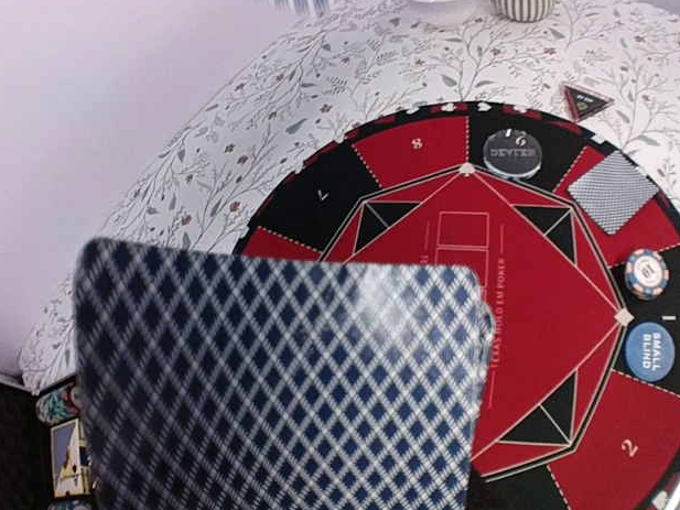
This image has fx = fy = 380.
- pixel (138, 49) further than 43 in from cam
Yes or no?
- No
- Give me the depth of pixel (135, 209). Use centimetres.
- 50.2 cm
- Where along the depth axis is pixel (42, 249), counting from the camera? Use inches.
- 17.9 in
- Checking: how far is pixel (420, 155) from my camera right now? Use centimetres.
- 37.6 cm
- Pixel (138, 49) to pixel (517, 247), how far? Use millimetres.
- 548 mm
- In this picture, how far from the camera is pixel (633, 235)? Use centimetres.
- 26.6 cm
